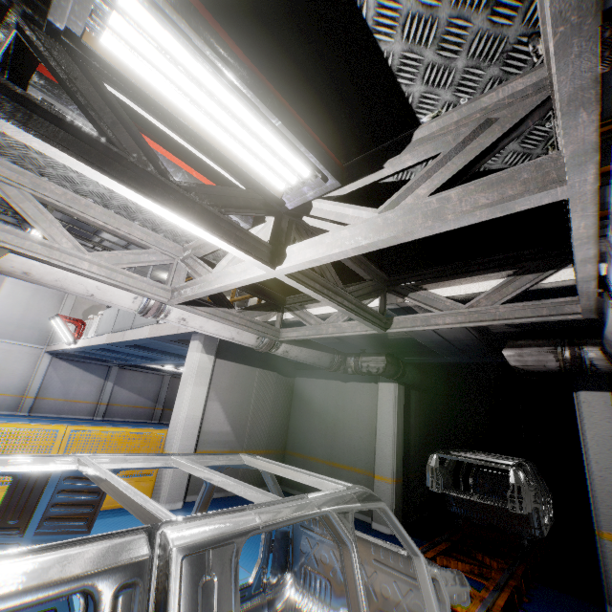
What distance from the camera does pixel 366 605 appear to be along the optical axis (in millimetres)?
1645

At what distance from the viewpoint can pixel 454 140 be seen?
1.90 meters

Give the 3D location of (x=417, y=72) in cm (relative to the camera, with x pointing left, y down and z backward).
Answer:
(-64, -133, -175)

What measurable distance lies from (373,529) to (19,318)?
2302 cm

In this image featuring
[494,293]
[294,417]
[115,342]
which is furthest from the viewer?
[115,342]

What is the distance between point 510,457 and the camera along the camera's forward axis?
782 cm

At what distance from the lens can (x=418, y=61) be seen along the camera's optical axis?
1.70m

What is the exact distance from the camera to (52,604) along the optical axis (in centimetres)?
197

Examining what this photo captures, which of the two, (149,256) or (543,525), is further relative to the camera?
(543,525)

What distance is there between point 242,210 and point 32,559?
7.13 ft

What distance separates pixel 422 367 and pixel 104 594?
30.8 feet

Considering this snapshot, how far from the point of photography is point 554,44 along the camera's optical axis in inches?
35.0

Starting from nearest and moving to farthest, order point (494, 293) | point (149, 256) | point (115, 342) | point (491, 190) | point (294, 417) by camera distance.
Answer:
point (491, 190) → point (494, 293) → point (149, 256) → point (294, 417) → point (115, 342)

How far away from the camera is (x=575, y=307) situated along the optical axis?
2.82 m

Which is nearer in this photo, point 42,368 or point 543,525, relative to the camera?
point 543,525

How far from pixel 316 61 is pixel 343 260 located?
2.02 meters

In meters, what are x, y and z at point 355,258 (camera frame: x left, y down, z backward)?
(-0.60, -0.57, -3.70)

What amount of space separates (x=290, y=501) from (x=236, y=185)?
8.36 feet

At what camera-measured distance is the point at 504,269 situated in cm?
329

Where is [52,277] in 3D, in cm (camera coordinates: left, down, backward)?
(268, -30, -323)

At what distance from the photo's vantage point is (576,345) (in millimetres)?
3998

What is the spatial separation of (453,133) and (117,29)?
1831mm
